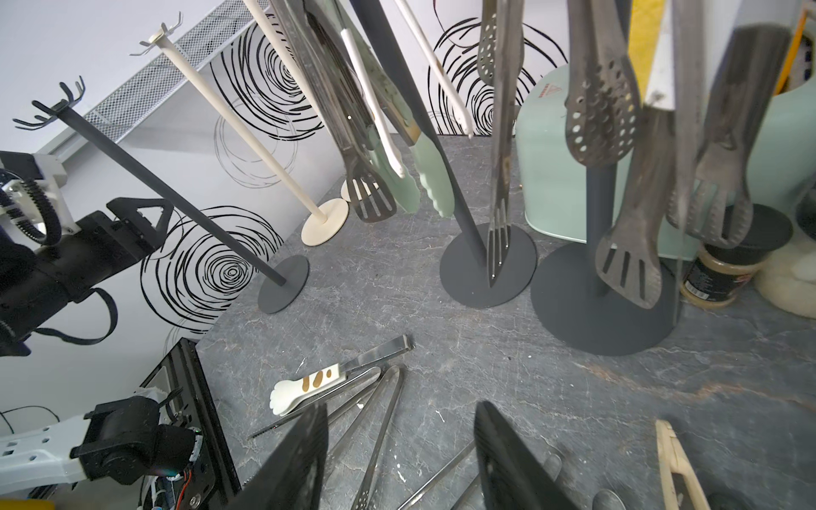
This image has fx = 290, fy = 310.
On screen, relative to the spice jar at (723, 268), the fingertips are lower.
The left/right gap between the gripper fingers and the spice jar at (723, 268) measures 263mm right.
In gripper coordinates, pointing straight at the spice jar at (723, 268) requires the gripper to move down.
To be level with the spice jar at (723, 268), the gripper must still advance 142mm.
